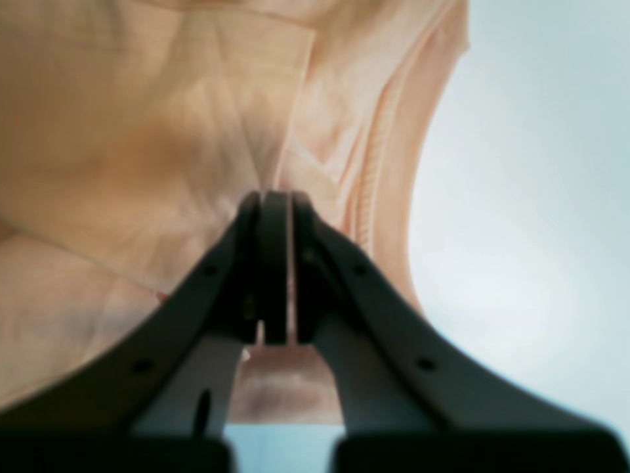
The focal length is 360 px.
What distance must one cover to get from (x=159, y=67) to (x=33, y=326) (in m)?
0.110

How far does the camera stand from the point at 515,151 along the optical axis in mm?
152

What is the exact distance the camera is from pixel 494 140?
5.91 inches

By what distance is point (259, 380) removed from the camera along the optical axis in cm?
16.0

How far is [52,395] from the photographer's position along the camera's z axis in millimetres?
49

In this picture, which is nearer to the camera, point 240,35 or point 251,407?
point 240,35

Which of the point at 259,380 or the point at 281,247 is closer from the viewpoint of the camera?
the point at 281,247

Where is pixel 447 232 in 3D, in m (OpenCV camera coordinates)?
(0.056, -0.002, 0.158)

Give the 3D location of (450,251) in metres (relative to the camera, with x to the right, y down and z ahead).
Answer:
(0.058, 0.007, 0.161)

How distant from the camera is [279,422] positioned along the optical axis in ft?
0.546

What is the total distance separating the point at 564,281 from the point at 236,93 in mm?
163

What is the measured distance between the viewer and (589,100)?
150 millimetres

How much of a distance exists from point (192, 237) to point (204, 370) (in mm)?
69

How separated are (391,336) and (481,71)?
0.122 metres

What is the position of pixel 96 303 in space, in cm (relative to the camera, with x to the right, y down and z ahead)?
(-8.6, 2.6, 13.4)

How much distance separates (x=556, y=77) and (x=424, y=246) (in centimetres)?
8.2

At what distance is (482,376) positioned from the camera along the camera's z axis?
5.9 cm

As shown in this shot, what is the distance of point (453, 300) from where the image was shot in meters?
0.167

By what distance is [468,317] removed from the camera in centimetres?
17.1

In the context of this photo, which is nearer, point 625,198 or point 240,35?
point 240,35

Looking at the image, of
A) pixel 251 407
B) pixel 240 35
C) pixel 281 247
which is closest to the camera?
pixel 281 247

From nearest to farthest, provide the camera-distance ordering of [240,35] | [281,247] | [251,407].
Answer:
1. [281,247]
2. [240,35]
3. [251,407]

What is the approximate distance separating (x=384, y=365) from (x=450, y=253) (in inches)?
4.38
